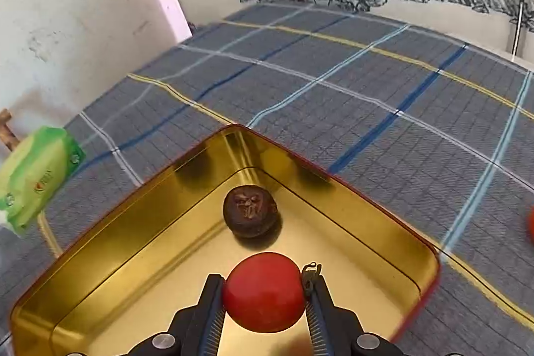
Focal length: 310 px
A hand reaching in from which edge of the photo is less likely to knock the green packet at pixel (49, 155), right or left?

Right.

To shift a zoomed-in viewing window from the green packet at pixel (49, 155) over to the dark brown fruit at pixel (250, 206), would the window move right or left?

Right.

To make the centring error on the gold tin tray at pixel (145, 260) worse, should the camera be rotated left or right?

Right.

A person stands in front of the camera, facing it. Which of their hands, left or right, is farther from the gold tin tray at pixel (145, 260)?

Left.

